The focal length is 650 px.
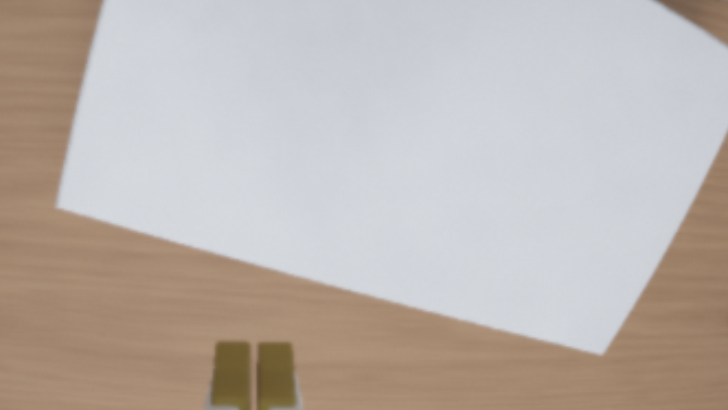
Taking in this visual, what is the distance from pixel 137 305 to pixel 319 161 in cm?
7.5

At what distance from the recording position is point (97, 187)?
123 mm

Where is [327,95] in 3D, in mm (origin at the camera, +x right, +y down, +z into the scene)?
(-7, -21, 123)

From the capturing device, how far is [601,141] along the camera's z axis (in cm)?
13.7

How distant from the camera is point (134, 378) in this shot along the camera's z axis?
17.7 centimetres

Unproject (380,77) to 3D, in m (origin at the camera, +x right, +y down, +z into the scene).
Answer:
(0.003, -0.024, 0.123)

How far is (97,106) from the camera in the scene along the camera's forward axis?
0.381 feet

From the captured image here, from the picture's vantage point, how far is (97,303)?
16.5 cm

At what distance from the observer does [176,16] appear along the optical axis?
0.112 m

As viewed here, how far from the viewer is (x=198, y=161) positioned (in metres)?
0.124

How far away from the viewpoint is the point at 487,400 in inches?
7.93
